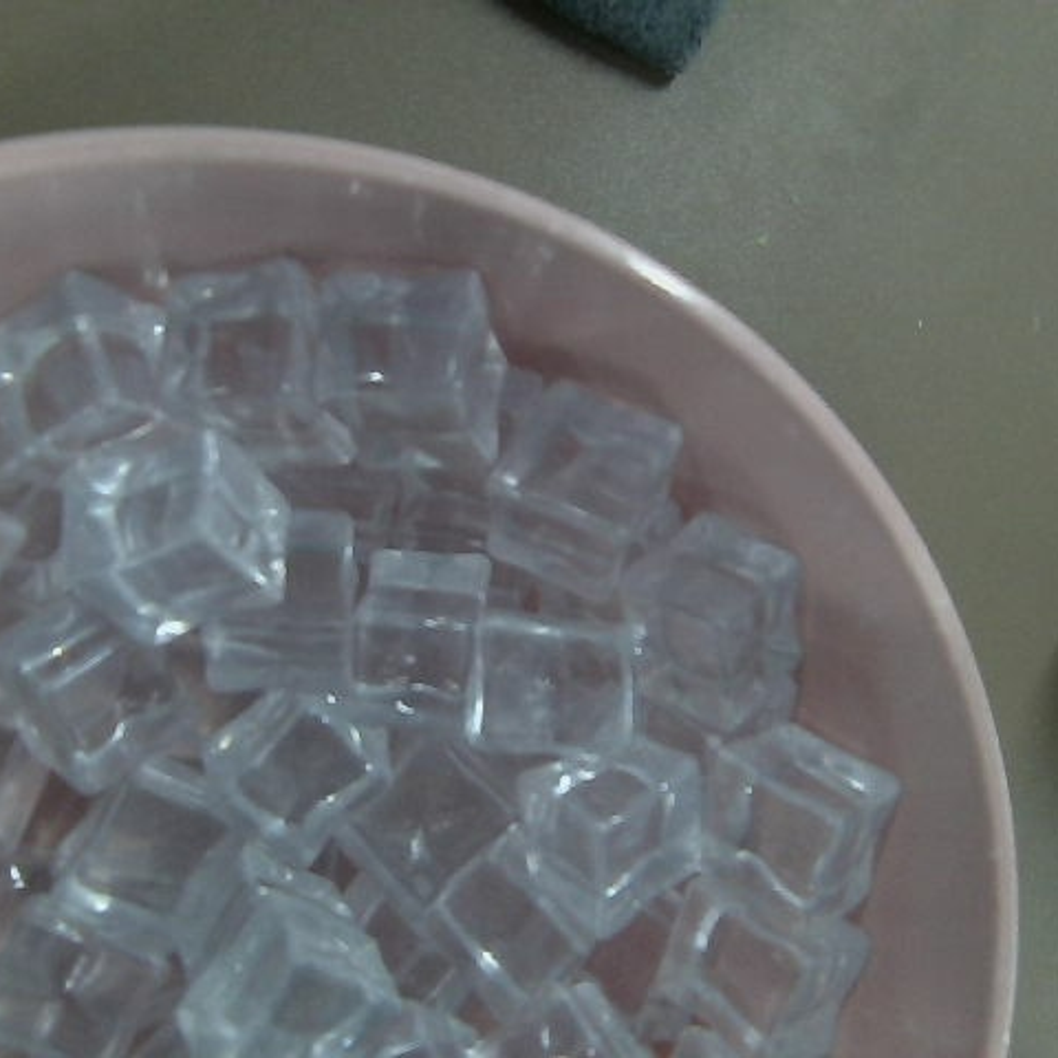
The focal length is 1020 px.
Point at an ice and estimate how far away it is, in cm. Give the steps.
Position in the image: (170, 519)
Opposite edges: (62, 571), (274, 490)
Apparent span = √((274 − 62)² + (571 − 490)²) = 227 px
Physical span ≈ 3.2 cm
Distance = focal length × physical span ÷ apparent span = 1020 × 3.2 ÷ 227 = 14.4 cm
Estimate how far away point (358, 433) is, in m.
0.147
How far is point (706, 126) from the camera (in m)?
0.235
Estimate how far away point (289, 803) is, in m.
0.164
